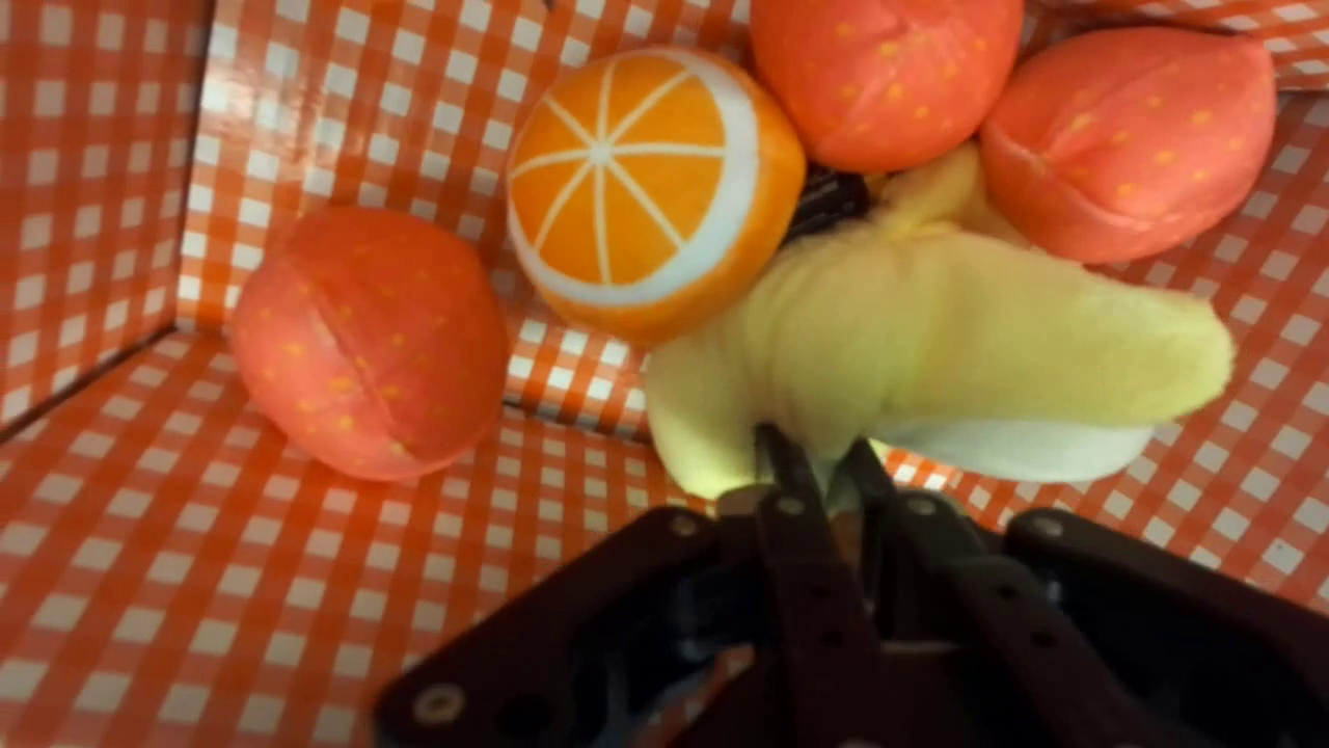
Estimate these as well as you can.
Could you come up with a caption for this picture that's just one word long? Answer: Grasping
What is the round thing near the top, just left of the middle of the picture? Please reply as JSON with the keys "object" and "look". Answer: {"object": "toy orange", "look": "orange with a white ring and white lines marking citrus segments"}
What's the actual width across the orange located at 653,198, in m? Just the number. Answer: 0.056
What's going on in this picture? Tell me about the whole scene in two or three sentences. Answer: A dark mechanical gripper reaches in from the bottom and has its tips against a soft, peeled-banana-like toy. Around it are three rounded red toys with yellow specks and an orange one printed like a cut citrus slice. Everything sits in a container lined with a red and white checked pattern.
